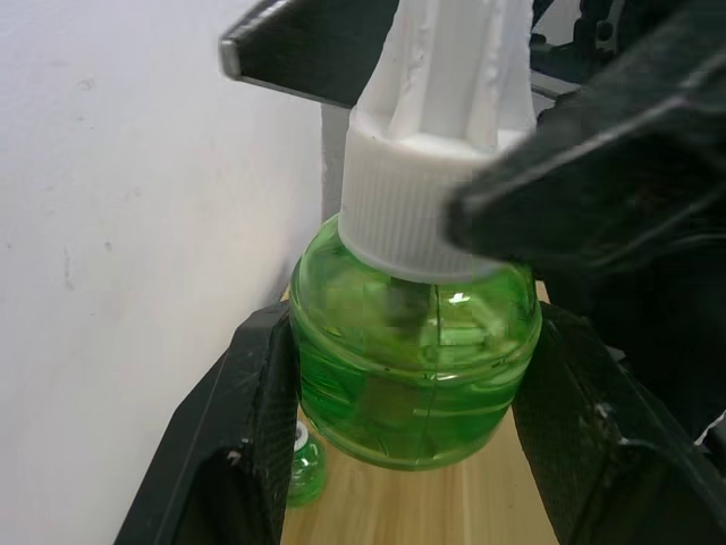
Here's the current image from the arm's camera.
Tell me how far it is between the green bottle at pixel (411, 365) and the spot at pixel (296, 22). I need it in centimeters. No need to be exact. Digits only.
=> 6
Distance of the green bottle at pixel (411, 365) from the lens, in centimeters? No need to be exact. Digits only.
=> 7
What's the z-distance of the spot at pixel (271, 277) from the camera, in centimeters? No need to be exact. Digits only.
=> 48
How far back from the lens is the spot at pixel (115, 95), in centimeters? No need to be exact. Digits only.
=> 23
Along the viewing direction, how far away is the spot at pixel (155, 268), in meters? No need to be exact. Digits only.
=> 0.27
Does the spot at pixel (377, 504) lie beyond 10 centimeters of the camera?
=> yes
